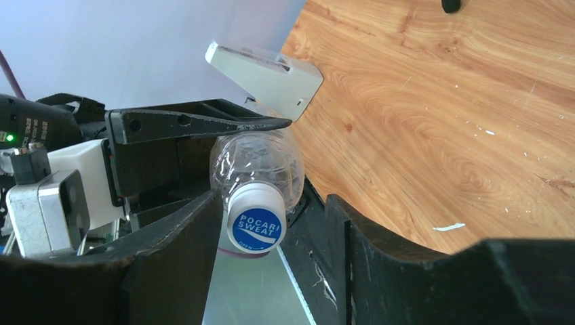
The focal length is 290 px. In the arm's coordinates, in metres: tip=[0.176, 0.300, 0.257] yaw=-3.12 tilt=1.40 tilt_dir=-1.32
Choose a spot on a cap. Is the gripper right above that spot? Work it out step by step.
Cap: pixel (256, 206)
Where the gripper would land: (272, 196)
Offset right in the picture: about 0.001 m
Offset up in the picture: about -0.007 m
Picture right, in the arm's axes = (cos(yaw), sin(yaw)) = (cos(-3.12), sin(-3.12)) = (-1.000, -0.022)
Picture up, in the arm's axes = (-sin(yaw), cos(yaw)) = (0.022, -1.000)
Move = offset right * picture right + offset up * picture up = 0.001 * (-1.000, -0.022) + (-0.007) * (0.022, -1.000) = (-0.001, 0.007) m
Target = tip + move = (0.176, 0.300) + (-0.001, 0.007) = (0.175, 0.307) m
Distance to move = sqrt((-0.001)^2 + 0.007^2) = 0.007 m
Lined up (within 0.02 m)? 0.007 < 0.02, so yes
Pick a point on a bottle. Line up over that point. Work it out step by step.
Bottle: pixel (256, 159)
Where the gripper would land: (272, 196)
Offset right in the picture: about -0.026 m
Offset up in the picture: about 0.032 m
Picture right, in the arm's axes = (cos(yaw), sin(yaw)) = (cos(-3.12), sin(-3.12)) = (-1.000, -0.022)
Picture up, in the arm's axes = (-sin(yaw), cos(yaw)) = (0.022, -1.000)
Move = offset right * picture right + offset up * picture up = -0.026 * (-1.000, -0.022) + 0.032 * (0.022, -1.000) = (0.027, -0.031) m
Target = tip + move = (0.176, 0.300) + (0.027, -0.031) = (0.203, 0.269) m
Distance to move = sqrt(0.027^2 + (-0.031)^2) = 0.041 m
Lined up before the move (within 0.02 m)? 0.041 >= 0.02, so no
